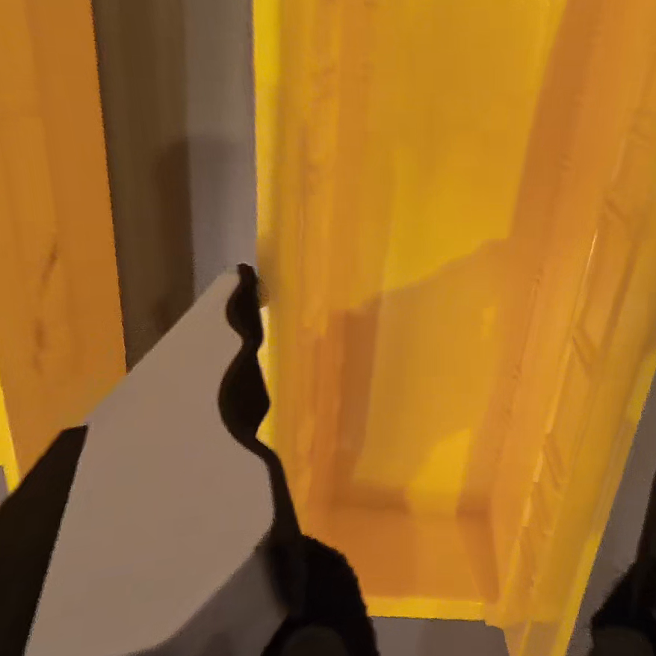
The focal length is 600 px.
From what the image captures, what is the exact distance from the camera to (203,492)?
8.3 cm

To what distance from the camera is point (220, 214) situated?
0.28 m

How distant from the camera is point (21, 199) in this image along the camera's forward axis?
0.675ft

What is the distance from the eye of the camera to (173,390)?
10.2 centimetres

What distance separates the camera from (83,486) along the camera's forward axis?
8.7 cm

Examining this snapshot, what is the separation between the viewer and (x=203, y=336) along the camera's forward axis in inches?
4.46

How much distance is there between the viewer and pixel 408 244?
233 mm

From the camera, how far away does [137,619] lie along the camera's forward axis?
0.07m
